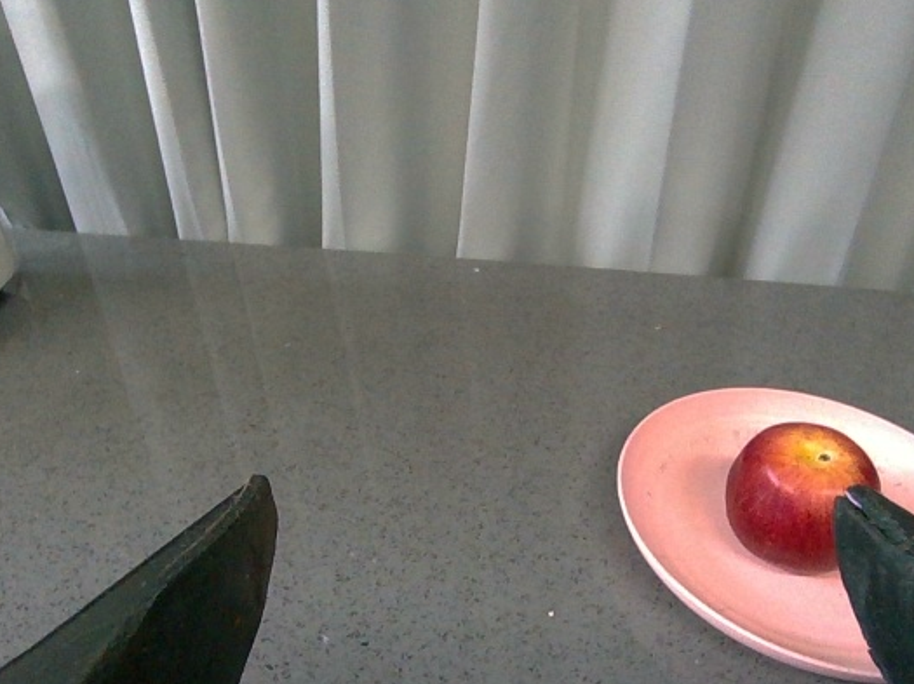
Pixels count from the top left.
What is the vector from the point where the gripper's fingertips close together to the apple? Camera axes: x right, y down, z forward. Unit: mm. -> 151, 38, 261
